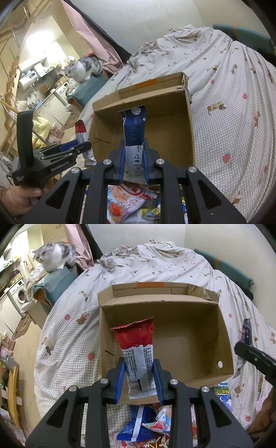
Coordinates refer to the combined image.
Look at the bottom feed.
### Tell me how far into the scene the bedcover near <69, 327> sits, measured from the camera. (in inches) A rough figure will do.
Approx. 12 in.

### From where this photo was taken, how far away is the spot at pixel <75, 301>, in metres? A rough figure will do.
Approx. 0.36 m.

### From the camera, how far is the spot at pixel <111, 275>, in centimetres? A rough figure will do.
Approx. 62 cm.

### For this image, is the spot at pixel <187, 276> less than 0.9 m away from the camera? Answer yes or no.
Yes.

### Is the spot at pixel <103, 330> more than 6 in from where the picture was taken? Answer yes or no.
Yes.

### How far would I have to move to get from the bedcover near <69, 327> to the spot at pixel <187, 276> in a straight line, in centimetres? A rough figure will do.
Approx. 70 cm.

